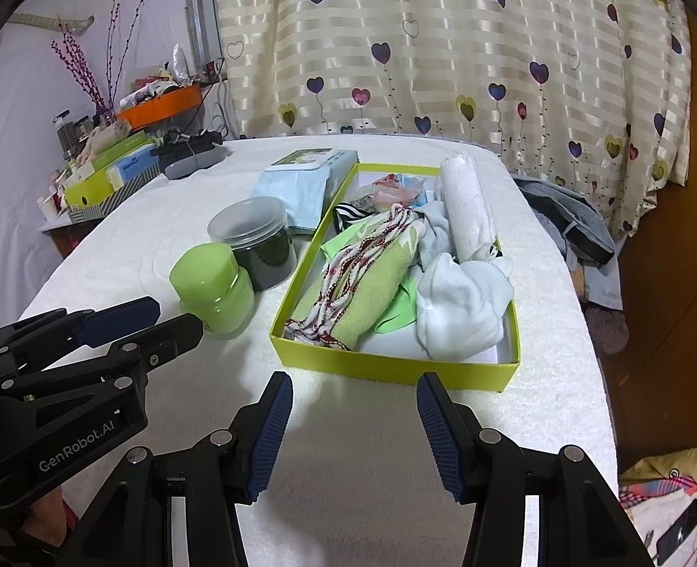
Quick one: the point at x=546, y=368 or the point at x=268, y=238, which is farther out from the camera?
=> The point at x=268, y=238
Determine whether the point at x=544, y=260 is positioned at a distance of less than 0.4 m from the camera. (yes/no)
=> Yes
Distance of the point at x=481, y=420 from the lens (metres)?
=> 0.153 m
Say the depth of the point at x=409, y=145. Give it in metres.
=> 0.522 m
